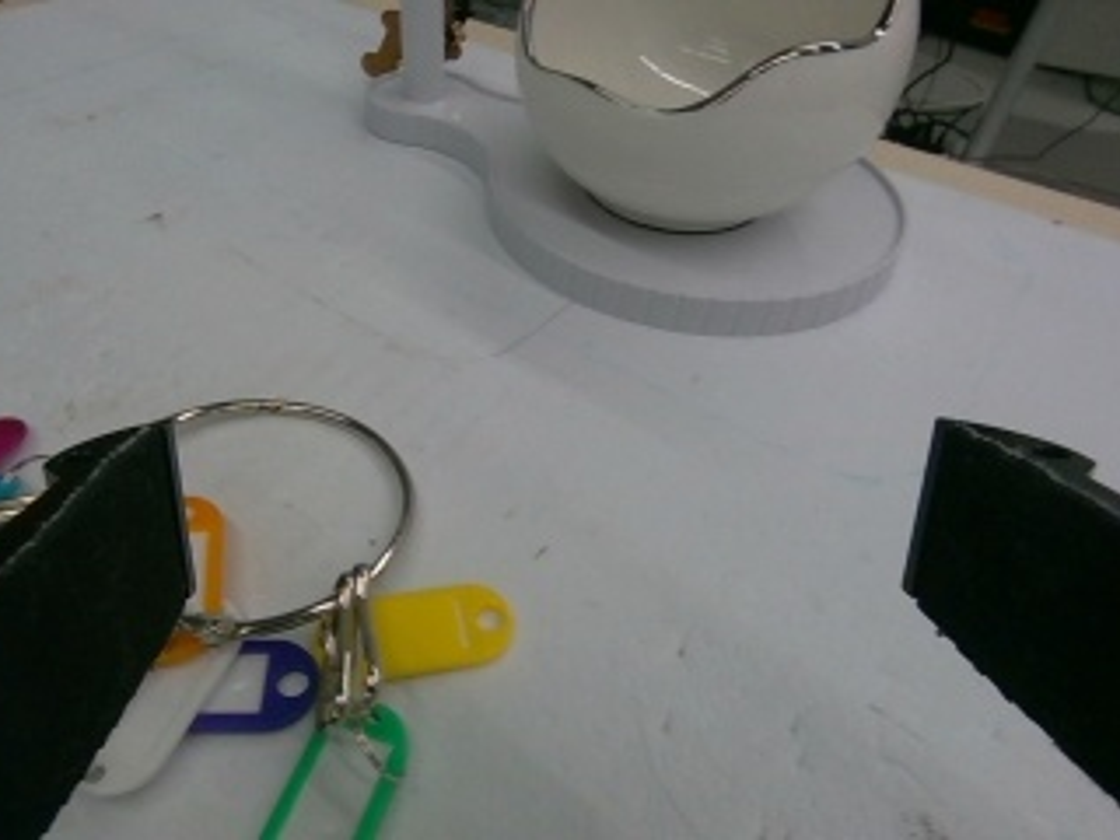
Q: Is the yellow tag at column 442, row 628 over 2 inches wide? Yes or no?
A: No
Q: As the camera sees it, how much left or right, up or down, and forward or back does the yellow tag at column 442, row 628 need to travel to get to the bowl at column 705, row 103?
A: Right by 3.0 inches, up by 5.7 inches and forward by 1.7 inches
